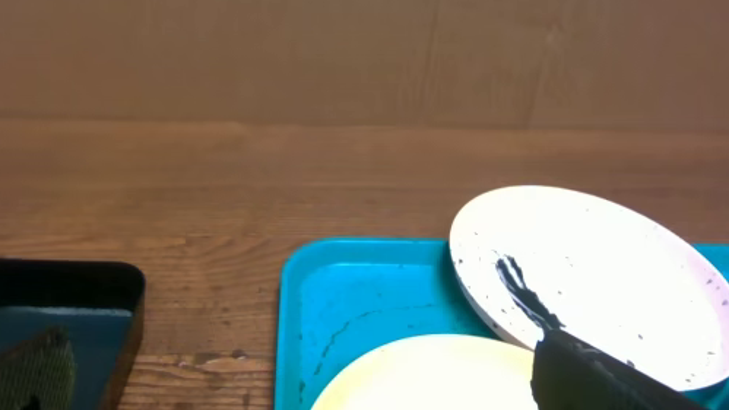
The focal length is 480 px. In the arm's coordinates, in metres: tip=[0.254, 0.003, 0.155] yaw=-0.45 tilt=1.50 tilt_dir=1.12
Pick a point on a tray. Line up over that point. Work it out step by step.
Tray: pixel (363, 321)
Going straight down, the gripper lands: below the image
Error right in the image: about 0.047 m
Error up in the image: about 0.165 m
Image right, in the arm's axes = (cos(yaw), sin(yaw)) = (cos(-0.45), sin(-0.45)) = (0.900, -0.435)
Image up, in the arm's axes = (-sin(yaw), cos(yaw)) = (0.435, 0.900)
Move = error right * image right + error up * image up = 0.047 * (0.900, -0.435) + 0.165 * (0.435, 0.900) = (0.114, 0.128) m
Goal = tip + move = (0.254, 0.003) + (0.114, 0.128) = (0.368, 0.131) m
Length of the move = sqrt(0.114^2 + 0.128^2) = 0.171 m
Lined up already (within 0.02 m)? 0.171 >= 0.02, so no
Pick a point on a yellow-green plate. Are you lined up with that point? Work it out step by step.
Yellow-green plate: pixel (421, 394)
Going straight down, the gripper lands: below the image
Error right in the image: about 0.073 m
Error up in the image: about 0.108 m
Image right, in the arm's axes = (cos(yaw), sin(yaw)) = (cos(-0.45), sin(-0.45)) = (0.900, -0.435)
Image up, in the arm's axes = (-sin(yaw), cos(yaw)) = (0.435, 0.900)
Move = error right * image right + error up * image up = 0.073 * (0.900, -0.435) + 0.108 * (0.435, 0.900) = (0.113, 0.065) m
Goal = tip + move = (0.254, 0.003) + (0.113, 0.065) = (0.367, 0.068) m
Length of the move = sqrt(0.113^2 + 0.065^2) = 0.130 m
Lined up (within 0.02 m)? 0.130 >= 0.02, so no
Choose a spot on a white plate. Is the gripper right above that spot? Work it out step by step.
White plate: pixel (595, 277)
Going straight down, the gripper lands: below the image
Error right in the image: about 0.223 m
Error up in the image: about 0.204 m
Image right, in the arm's axes = (cos(yaw), sin(yaw)) = (cos(-0.45), sin(-0.45)) = (0.900, -0.435)
Image up, in the arm's axes = (-sin(yaw), cos(yaw)) = (0.435, 0.900)
Move = error right * image right + error up * image up = 0.223 * (0.900, -0.435) + 0.204 * (0.435, 0.900) = (0.289, 0.087) m
Goal = tip + move = (0.254, 0.003) + (0.289, 0.087) = (0.543, 0.090) m
Length of the move = sqrt(0.289^2 + 0.087^2) = 0.302 m
Lined up (within 0.02 m)? 0.302 >= 0.02, so no
